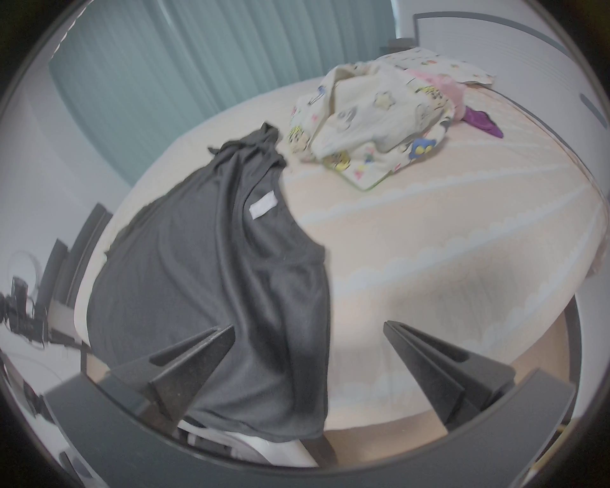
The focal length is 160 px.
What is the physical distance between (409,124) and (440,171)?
69mm

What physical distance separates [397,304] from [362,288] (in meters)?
0.028

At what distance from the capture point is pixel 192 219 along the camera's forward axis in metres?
0.221

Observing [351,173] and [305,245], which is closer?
[305,245]

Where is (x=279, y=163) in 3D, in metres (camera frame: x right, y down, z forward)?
(-0.036, -0.114, 0.218)

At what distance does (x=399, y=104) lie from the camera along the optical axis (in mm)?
124

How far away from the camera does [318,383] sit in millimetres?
83

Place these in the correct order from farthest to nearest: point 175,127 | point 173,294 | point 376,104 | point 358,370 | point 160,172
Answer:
point 175,127, point 160,172, point 173,294, point 376,104, point 358,370

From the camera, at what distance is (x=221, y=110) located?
1132mm

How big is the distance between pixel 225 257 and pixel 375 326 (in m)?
0.142

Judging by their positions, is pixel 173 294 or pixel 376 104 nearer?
pixel 376 104

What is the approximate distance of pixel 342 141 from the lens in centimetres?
15.9

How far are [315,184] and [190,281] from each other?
0.182 metres

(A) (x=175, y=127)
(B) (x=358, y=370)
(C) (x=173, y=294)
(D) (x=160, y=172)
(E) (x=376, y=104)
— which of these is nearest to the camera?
(B) (x=358, y=370)

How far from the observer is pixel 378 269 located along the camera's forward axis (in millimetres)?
121

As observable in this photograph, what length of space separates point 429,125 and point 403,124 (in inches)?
2.78

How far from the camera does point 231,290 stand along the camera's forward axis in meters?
0.130

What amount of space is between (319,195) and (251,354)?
6.42 inches

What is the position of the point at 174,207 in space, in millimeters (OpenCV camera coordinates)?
(-251, -71, 263)

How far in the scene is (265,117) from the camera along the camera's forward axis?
413 millimetres

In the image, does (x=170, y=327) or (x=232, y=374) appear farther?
(x=170, y=327)

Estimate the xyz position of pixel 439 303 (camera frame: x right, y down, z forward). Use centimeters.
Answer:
(9.8, 4.2, 9.5)

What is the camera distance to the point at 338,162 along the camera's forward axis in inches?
7.31
